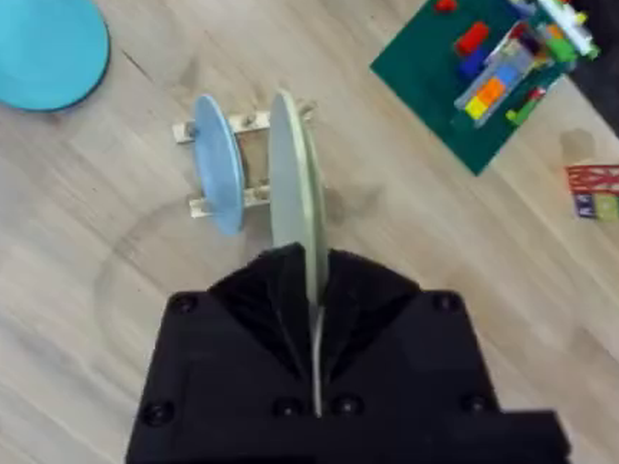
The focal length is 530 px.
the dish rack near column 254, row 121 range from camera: 47.4 centimetres
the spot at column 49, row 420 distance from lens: 47.0 centimetres
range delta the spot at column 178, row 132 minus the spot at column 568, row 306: -13.2 centimetres
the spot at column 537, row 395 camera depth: 59.2 centimetres
